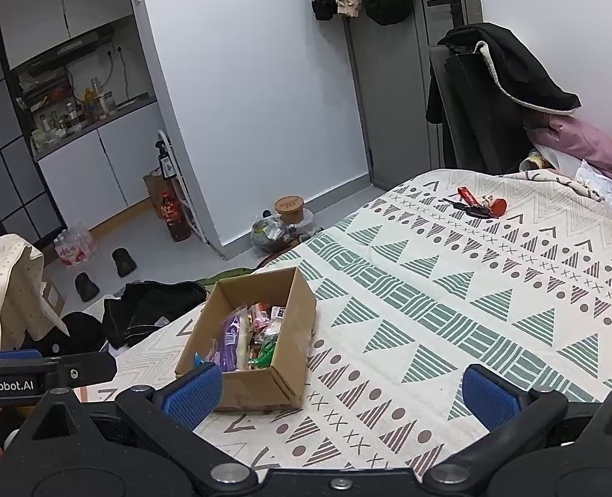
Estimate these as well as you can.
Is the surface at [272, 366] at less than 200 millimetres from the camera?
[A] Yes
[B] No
[B]
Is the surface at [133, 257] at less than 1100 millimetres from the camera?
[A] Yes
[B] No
[B]
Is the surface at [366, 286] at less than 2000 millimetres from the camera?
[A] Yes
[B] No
[A]
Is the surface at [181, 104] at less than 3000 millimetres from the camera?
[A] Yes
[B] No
[A]
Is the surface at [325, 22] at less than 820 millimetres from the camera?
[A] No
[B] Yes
[A]
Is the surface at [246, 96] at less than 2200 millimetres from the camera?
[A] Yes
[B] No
[A]
